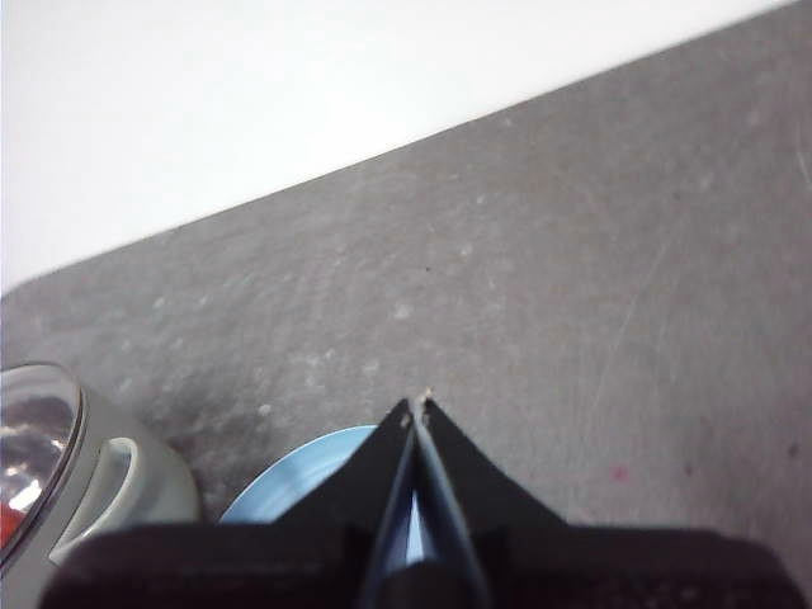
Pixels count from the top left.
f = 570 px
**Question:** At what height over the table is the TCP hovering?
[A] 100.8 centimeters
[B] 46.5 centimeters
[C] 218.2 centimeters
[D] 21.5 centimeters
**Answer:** [D] 21.5 centimeters

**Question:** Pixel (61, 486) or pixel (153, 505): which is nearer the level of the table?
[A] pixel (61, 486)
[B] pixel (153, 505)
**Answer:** [B] pixel (153, 505)

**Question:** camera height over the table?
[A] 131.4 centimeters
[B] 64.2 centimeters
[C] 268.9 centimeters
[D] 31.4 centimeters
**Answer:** [D] 31.4 centimeters

